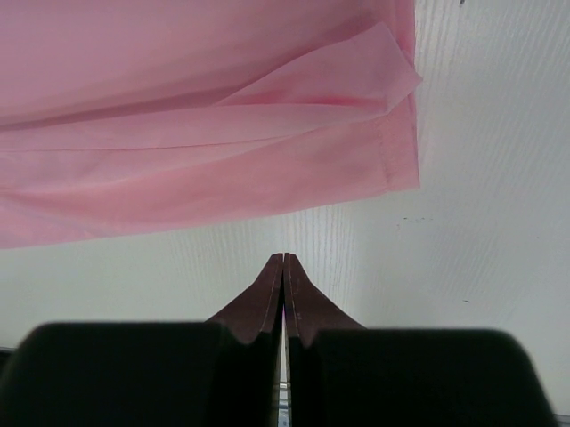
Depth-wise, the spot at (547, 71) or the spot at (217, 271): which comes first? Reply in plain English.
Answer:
The spot at (547, 71) is nearer.
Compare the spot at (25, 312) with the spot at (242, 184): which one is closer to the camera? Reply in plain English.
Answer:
Looks like the spot at (242, 184).
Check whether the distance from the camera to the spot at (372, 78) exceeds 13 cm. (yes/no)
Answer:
Yes.
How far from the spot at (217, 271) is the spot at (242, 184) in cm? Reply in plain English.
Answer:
My estimate is 10.6 cm.
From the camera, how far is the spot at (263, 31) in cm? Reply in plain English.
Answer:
Estimated at 19.2 cm.
